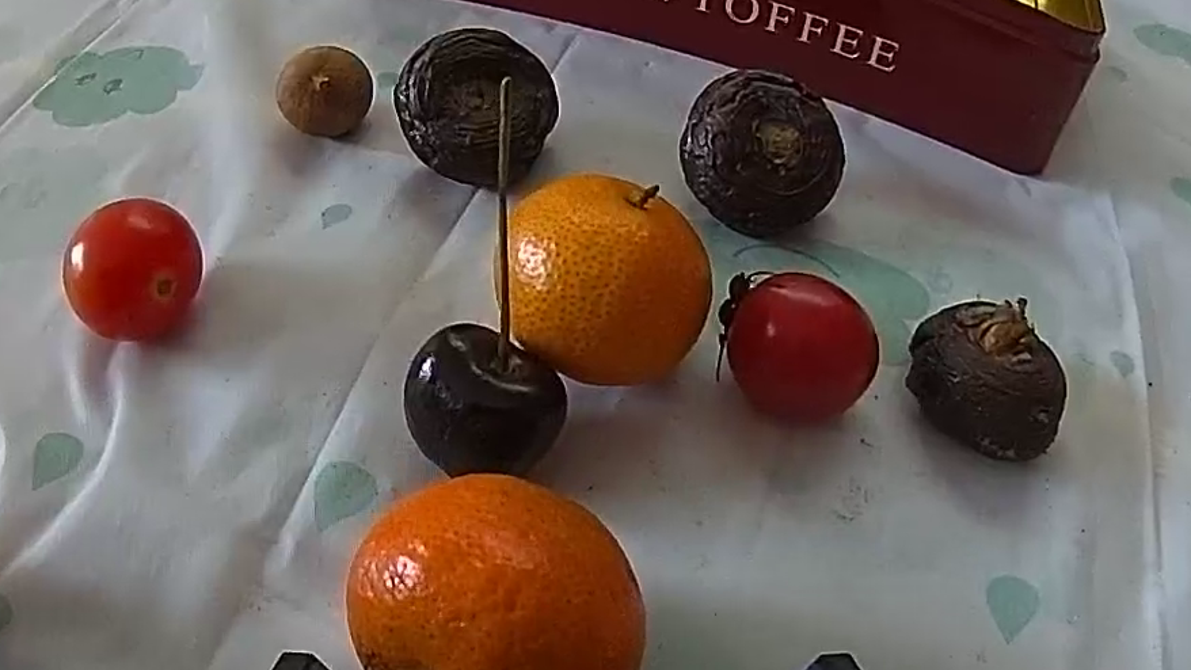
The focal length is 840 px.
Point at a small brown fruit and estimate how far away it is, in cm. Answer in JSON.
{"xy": [326, 91], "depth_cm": 18.5}
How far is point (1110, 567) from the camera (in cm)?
14.4
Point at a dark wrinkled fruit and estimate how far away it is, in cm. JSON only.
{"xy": [989, 384], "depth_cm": 14.5}
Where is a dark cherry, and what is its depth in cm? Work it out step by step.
Pixel: (484, 403)
Edge pixels: (413, 363), (547, 452)
Size in the image = √((547 - 413)² + (452 - 363)²) = 161 px
Physical size ≈ 2.7 cm
Depth = focal length · physical size / size in the image = 840 · 2.7 / 161 = 14.1 cm
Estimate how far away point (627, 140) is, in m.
0.202
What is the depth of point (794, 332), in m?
0.145
